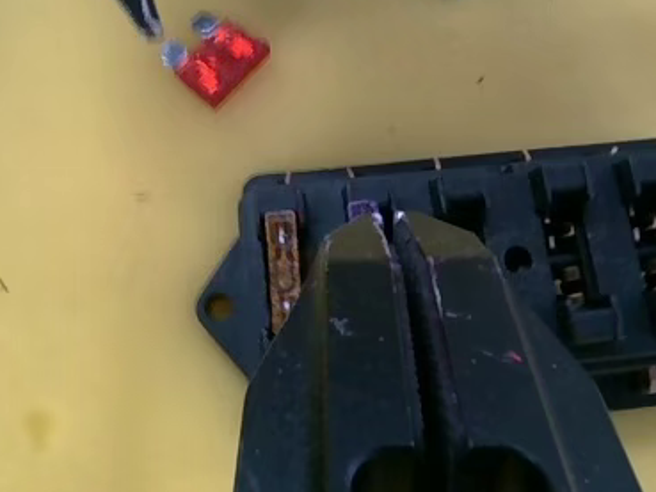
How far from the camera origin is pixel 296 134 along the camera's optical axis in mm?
147

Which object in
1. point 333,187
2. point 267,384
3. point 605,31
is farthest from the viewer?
point 605,31

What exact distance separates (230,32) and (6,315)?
0.07 meters

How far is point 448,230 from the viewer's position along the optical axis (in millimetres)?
90

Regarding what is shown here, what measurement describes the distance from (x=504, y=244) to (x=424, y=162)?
0.093 ft

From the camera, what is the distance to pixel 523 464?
0.193 feet

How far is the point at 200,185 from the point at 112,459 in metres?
0.05

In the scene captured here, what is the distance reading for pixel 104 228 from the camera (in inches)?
5.46

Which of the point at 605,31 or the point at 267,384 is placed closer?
the point at 267,384

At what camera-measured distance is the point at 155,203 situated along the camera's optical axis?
5.54 inches

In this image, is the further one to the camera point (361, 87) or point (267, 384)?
point (361, 87)

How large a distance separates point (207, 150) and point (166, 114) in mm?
12

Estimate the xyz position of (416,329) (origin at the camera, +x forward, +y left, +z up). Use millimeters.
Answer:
(72, -9, -8)

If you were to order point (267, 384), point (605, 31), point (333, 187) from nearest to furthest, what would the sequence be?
point (267, 384) < point (333, 187) < point (605, 31)

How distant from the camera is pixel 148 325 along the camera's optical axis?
0.13 meters

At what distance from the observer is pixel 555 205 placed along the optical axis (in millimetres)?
122

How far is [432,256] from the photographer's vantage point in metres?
0.08

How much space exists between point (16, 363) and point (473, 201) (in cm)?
9.0

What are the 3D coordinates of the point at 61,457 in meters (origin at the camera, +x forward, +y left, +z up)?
(0.127, 0.048, -0.038)

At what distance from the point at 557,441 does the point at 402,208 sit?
6.9 cm

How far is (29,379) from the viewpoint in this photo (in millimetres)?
131

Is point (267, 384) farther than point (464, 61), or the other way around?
point (464, 61)

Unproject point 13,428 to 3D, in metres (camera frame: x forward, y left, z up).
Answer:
(0.128, 0.057, -0.033)
